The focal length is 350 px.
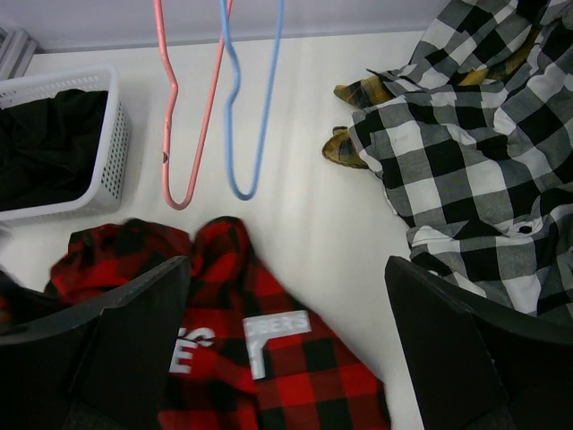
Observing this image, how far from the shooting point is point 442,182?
17.00 inches

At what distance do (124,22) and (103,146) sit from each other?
361mm

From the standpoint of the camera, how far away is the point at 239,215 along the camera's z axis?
0.534 metres

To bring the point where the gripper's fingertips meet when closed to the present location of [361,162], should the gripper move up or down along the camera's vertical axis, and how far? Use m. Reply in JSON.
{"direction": "up", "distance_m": 0.101}

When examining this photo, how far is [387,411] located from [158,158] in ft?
1.682

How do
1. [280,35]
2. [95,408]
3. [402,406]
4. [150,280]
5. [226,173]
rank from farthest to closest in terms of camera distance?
[280,35] > [226,173] > [402,406] > [150,280] > [95,408]

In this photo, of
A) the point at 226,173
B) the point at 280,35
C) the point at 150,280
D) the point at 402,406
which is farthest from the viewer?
the point at 280,35

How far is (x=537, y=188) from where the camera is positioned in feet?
1.371

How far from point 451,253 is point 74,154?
56.2 cm

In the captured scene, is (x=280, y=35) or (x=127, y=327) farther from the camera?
(x=280, y=35)

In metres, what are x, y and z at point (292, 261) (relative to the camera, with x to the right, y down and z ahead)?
(0.003, 0.059, 0.492)

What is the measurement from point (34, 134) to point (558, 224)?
0.751 m

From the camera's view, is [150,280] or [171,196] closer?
[150,280]

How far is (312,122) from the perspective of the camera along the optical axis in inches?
22.62

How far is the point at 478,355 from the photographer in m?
0.078

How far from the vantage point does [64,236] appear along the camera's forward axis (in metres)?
0.578

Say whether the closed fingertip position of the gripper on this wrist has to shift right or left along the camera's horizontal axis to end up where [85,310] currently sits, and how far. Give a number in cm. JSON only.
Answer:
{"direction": "left", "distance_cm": 5.1}

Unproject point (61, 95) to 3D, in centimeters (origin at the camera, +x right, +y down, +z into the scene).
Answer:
(-38.3, -20.6, 57.9)

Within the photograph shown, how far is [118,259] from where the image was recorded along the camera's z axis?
18.01 inches

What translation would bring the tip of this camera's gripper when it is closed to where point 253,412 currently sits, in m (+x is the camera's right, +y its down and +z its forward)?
(-0.039, 0.200, 0.245)

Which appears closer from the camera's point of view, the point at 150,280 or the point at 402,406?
the point at 150,280

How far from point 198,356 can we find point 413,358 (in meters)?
0.350

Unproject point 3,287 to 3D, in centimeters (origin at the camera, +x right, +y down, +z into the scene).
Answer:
(-22.5, 5.3, 27.1)

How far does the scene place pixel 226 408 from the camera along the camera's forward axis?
394 mm

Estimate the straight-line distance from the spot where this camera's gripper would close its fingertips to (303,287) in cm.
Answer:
33.6

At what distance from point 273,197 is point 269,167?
0.053m

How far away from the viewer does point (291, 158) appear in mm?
555
